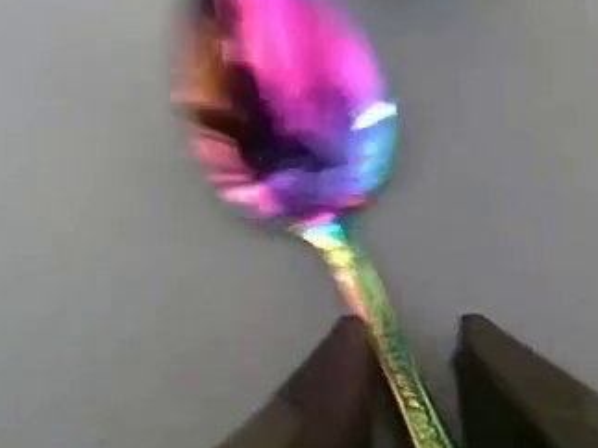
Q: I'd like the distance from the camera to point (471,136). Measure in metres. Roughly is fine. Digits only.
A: 0.12
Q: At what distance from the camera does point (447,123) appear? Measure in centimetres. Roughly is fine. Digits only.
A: 12
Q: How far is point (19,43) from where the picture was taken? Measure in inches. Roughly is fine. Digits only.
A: 6
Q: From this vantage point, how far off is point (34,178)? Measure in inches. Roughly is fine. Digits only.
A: 5
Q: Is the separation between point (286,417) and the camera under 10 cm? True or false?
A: true
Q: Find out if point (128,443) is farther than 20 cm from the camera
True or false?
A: false
